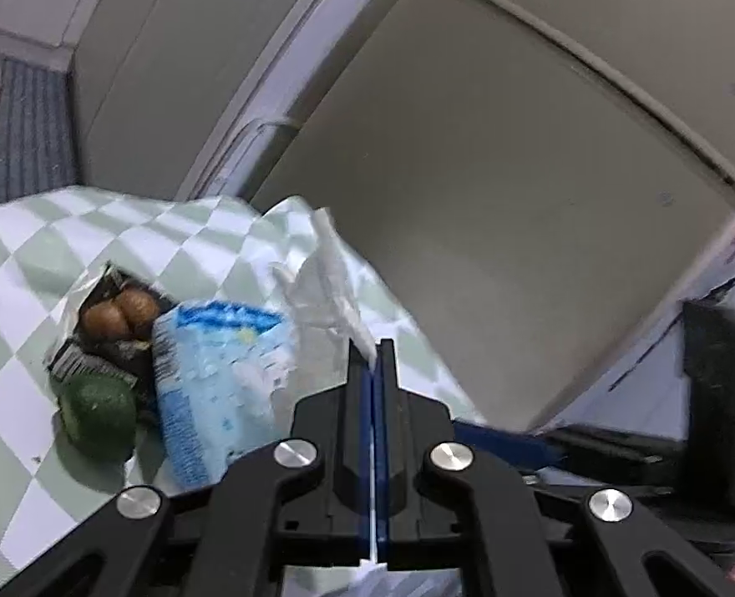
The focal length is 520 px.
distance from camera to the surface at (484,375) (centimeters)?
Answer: 41.0
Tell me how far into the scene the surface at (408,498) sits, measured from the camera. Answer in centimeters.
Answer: 8.0
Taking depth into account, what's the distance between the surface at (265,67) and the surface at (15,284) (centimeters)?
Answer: 44.3
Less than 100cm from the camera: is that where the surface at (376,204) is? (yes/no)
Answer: yes
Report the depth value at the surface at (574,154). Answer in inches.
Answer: 14.1
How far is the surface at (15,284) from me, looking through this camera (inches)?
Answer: 6.8
